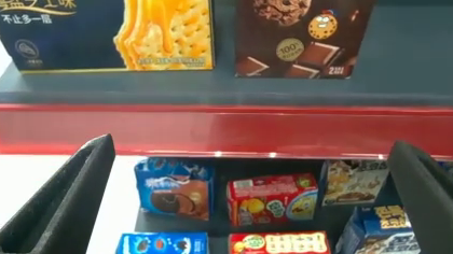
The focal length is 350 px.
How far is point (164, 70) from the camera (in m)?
0.281
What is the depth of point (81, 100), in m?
0.267
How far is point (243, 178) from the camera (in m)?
0.614
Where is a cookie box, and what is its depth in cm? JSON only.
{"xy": [305, 20], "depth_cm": 23.4}
